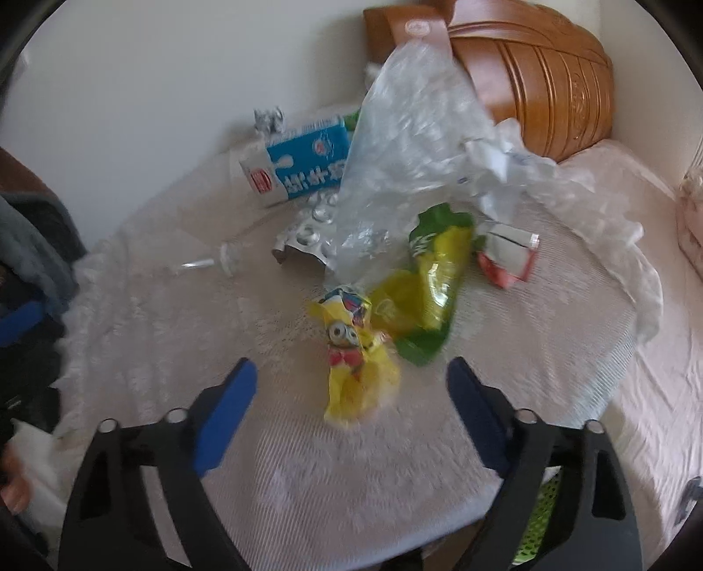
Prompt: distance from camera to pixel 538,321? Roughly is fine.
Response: 16 cm

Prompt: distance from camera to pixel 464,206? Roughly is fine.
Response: 23 cm

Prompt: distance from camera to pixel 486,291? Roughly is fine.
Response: 18 cm

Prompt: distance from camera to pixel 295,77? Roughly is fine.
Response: 39 cm

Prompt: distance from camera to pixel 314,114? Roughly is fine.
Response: 42 cm

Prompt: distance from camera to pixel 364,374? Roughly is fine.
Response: 14 cm

